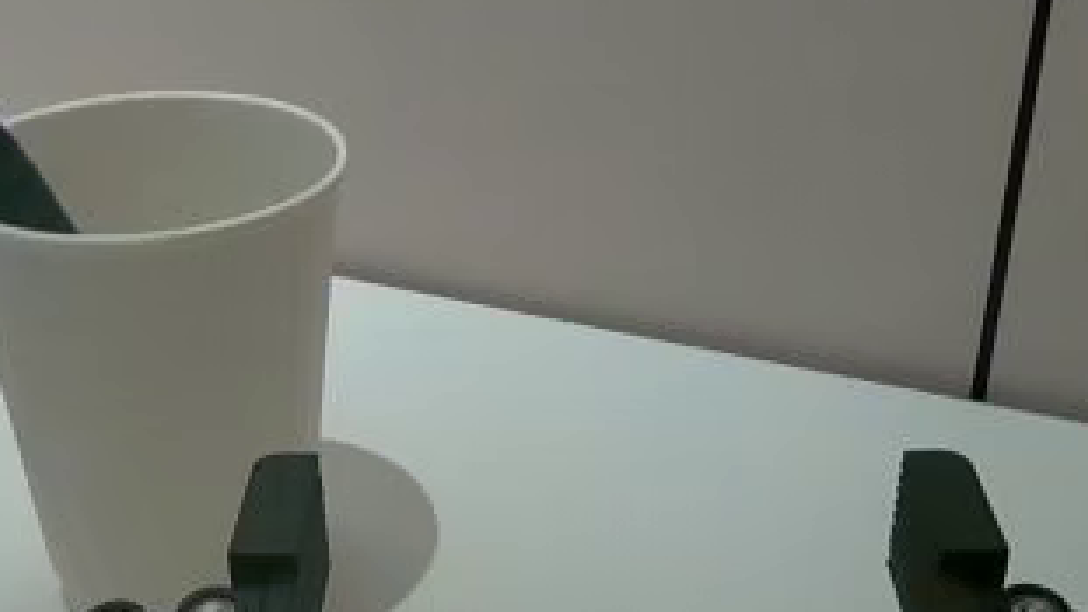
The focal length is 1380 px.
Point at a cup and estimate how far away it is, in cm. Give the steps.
Position in the image: (155, 337)
Edge pixels: (5, 389), (326, 290)
Size in pixels = sqrt((326 - 5)**2 + (389 - 290)**2) = 336 px
Real size ~ 7.2 cm
Depth = focal length * real size / size in pixels = 1380 * 7.2 / 336 = 29.6 cm
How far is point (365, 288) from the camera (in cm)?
50.6
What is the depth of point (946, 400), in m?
0.438
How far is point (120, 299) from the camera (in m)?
0.273
